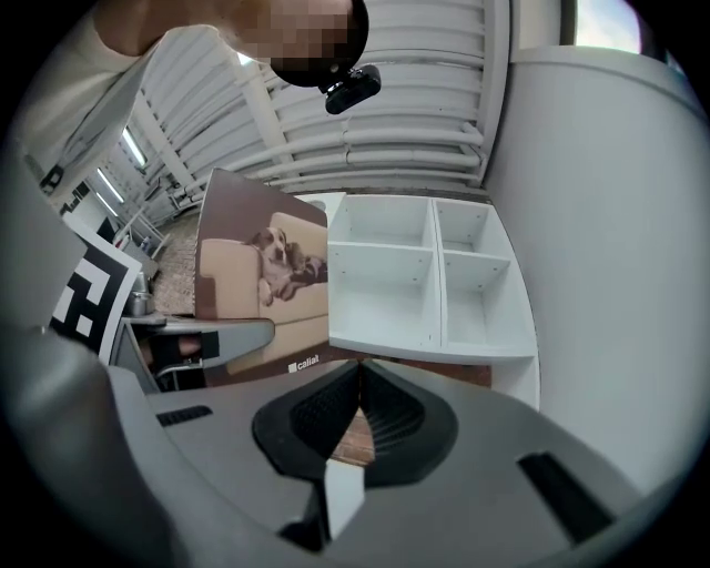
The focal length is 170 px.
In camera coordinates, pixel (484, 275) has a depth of 55.6 cm.
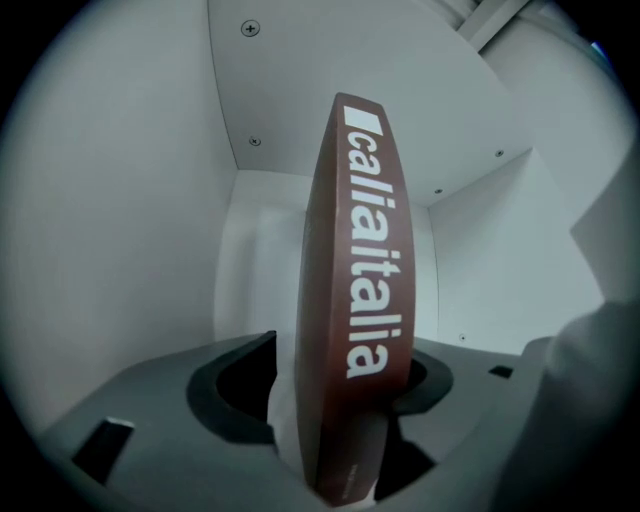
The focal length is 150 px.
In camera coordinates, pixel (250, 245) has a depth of 18.8 cm.
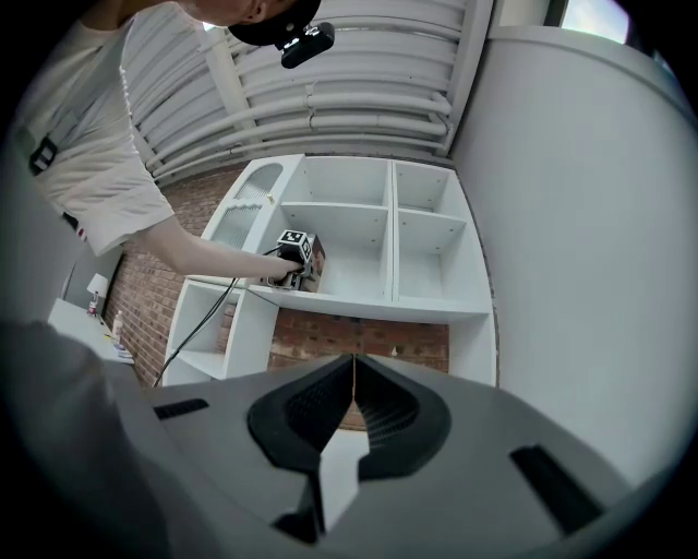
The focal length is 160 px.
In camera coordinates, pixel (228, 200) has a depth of 55.3 cm.
